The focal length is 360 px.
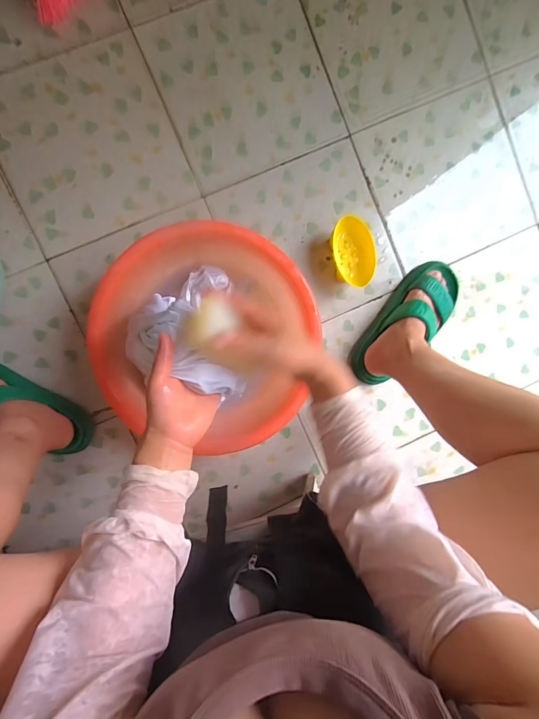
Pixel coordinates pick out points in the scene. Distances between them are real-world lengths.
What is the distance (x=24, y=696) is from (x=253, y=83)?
0.847 m

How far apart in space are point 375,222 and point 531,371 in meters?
0.444

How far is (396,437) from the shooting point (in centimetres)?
73.3

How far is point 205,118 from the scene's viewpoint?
648 mm

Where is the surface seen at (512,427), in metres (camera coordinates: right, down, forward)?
(0.259, 0.072, 0.384)

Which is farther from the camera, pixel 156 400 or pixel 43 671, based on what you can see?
pixel 156 400

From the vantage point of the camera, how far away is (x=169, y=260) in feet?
1.897

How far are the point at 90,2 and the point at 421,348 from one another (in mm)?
798

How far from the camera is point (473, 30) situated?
0.692 m

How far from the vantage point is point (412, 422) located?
28.72 inches

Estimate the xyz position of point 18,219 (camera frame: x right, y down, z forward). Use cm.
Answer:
(-43.9, -24.5, 62.9)

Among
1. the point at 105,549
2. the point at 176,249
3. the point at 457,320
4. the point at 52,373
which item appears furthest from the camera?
the point at 457,320

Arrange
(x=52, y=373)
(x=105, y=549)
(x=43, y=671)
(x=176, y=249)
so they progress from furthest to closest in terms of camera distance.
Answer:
1. (x=52, y=373)
2. (x=176, y=249)
3. (x=105, y=549)
4. (x=43, y=671)

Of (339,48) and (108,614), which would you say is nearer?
(108,614)

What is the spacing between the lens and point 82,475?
27.02 inches

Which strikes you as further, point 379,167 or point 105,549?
point 379,167

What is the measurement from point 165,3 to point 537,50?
71.7cm

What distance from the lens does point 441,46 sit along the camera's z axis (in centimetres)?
68.3

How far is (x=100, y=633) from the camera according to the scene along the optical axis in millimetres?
296

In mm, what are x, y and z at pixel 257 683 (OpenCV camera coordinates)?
(-8, 203, 226)

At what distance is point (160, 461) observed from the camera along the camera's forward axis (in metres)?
0.367

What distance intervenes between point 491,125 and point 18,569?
100.1 centimetres

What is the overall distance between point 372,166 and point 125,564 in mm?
736
